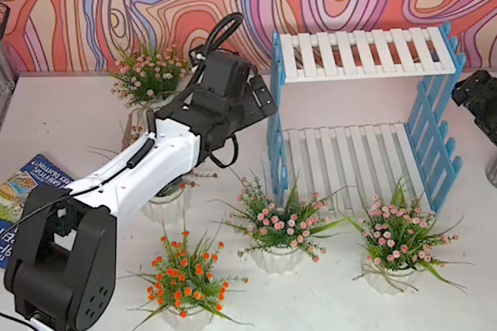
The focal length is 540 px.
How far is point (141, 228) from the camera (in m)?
0.98
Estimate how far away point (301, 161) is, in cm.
105.9
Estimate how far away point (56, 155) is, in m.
1.07
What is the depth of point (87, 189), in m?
0.54
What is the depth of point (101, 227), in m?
0.50
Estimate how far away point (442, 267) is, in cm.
80.0
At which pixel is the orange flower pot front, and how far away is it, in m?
(181, 289), 0.750 m
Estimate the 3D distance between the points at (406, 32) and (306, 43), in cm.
17.5
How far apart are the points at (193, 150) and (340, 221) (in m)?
0.31
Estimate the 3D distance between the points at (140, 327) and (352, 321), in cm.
35.2
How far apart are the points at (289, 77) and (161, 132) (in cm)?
27.7
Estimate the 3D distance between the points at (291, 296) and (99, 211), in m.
0.48
